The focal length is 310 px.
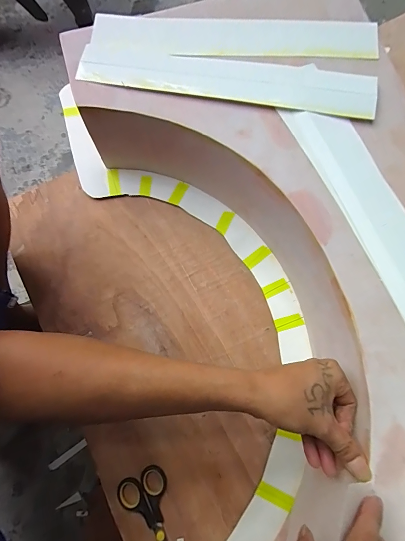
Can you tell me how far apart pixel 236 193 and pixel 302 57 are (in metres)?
0.177

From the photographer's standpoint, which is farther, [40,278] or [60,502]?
[60,502]

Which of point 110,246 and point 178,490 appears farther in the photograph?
point 110,246

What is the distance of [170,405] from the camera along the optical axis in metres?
0.281

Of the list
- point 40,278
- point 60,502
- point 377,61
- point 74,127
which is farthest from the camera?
point 60,502

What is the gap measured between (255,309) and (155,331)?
0.490 feet

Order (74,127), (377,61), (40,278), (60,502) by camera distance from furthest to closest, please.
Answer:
1. (60,502)
2. (74,127)
3. (40,278)
4. (377,61)

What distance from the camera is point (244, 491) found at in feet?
1.312

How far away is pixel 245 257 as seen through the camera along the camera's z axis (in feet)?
1.545

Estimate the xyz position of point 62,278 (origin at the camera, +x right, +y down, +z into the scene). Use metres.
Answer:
(-0.213, 0.013, 0.469)

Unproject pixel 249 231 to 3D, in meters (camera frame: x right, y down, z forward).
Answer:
(0.072, -0.060, 0.477)

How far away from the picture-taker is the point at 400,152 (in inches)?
13.73

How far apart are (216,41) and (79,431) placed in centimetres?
72.2

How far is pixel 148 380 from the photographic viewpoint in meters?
0.274

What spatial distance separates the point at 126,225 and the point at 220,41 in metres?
0.277

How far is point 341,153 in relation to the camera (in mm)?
350

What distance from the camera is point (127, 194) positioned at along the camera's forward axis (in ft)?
1.629

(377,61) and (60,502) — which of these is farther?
(60,502)

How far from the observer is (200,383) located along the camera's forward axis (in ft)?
0.905

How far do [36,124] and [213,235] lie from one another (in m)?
0.663

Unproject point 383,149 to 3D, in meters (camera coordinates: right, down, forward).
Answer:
(0.206, -0.138, 0.350)

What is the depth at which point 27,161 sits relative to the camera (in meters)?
0.798

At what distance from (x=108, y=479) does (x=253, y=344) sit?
263 mm
